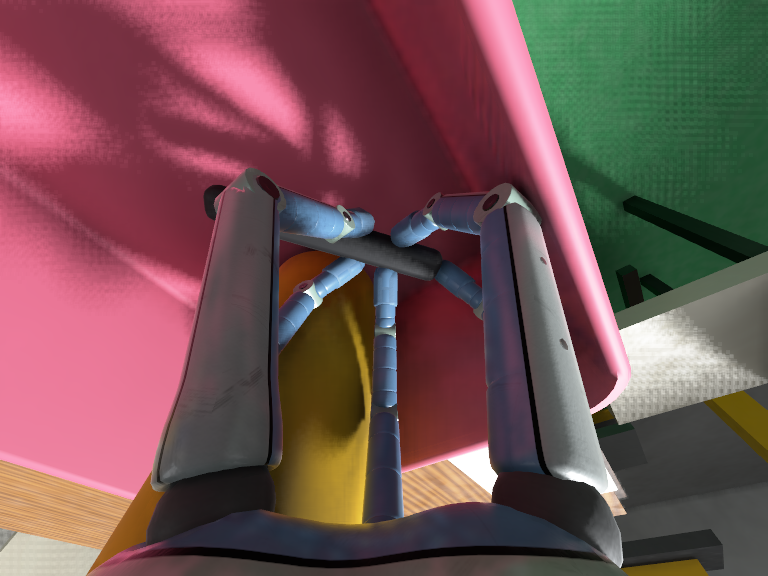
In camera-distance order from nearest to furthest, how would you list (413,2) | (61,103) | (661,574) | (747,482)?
(413,2) < (61,103) < (661,574) < (747,482)

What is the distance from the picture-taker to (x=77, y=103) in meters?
0.18

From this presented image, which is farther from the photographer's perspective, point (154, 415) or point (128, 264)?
point (128, 264)

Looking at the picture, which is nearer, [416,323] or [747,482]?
[416,323]

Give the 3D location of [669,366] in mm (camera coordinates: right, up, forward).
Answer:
(789, -217, 755)

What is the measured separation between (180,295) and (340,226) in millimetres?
247

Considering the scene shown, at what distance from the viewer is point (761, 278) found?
0.59 metres

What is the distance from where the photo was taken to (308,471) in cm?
10.6

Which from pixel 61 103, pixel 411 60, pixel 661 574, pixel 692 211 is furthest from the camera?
pixel 661 574

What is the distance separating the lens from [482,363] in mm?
171

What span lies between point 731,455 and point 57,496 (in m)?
3.75

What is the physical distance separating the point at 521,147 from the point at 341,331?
137mm

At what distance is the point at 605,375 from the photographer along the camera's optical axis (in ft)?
0.38

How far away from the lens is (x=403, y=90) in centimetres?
18.0

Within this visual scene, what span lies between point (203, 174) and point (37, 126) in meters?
0.11

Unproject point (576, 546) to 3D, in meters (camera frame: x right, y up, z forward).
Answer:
(0.019, -0.025, 0.027)

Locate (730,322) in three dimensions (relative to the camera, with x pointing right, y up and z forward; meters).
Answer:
(0.840, -0.084, 0.662)

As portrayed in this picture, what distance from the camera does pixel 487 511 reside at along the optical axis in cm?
3.1

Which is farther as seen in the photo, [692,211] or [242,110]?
[692,211]

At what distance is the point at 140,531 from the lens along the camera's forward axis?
0.09 metres

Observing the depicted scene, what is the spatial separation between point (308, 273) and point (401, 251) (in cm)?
8.5

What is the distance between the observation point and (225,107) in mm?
185

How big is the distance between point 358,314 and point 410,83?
0.515 feet
